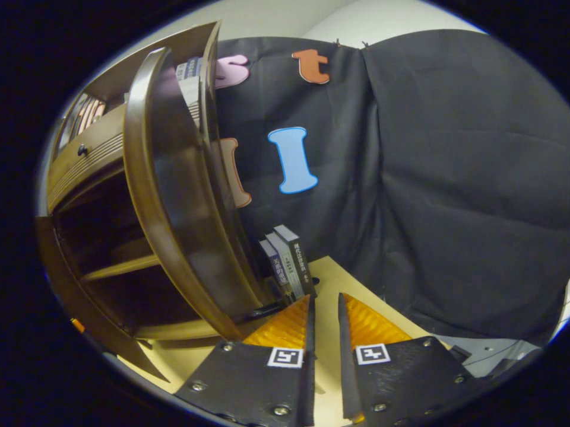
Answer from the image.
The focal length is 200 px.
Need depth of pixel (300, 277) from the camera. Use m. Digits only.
0.527
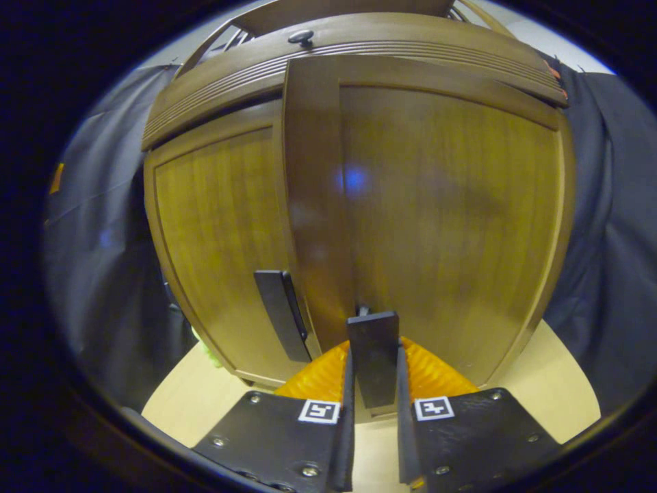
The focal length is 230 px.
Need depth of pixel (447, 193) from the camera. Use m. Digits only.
0.118
